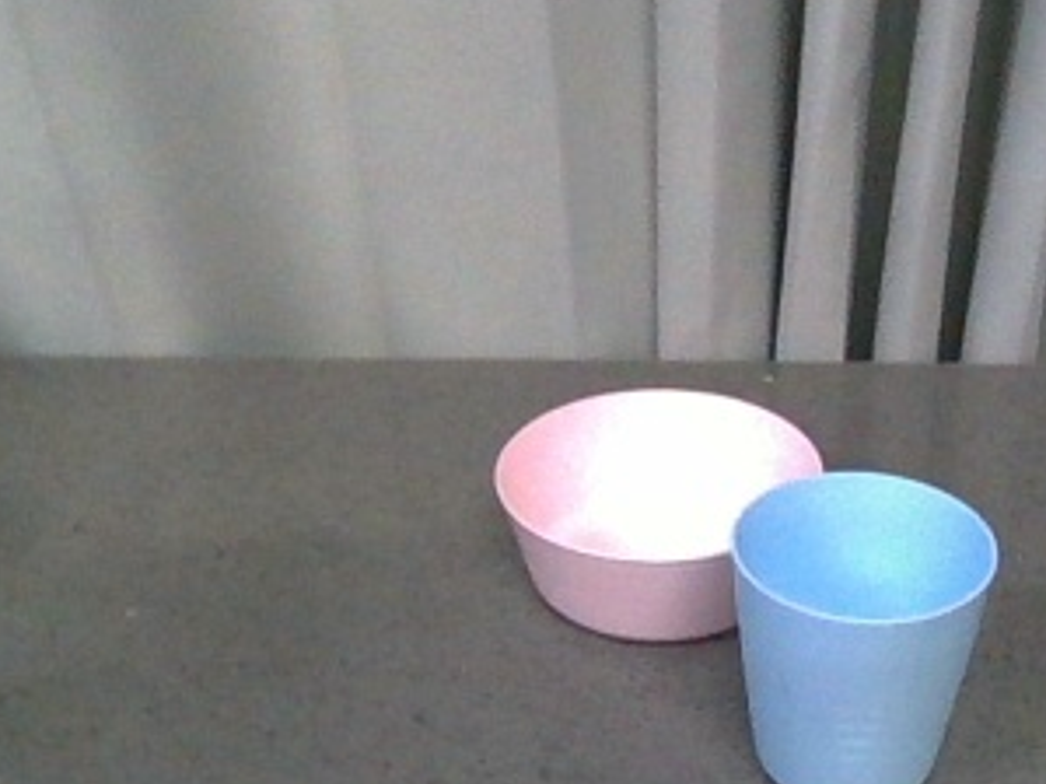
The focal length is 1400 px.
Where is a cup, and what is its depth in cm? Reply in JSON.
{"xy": [865, 568], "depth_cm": 44.0}
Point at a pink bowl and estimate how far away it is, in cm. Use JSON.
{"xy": [624, 484], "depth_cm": 56.1}
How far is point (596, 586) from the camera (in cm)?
47.9
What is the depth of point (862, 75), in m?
0.597
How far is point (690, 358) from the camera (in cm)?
68.6
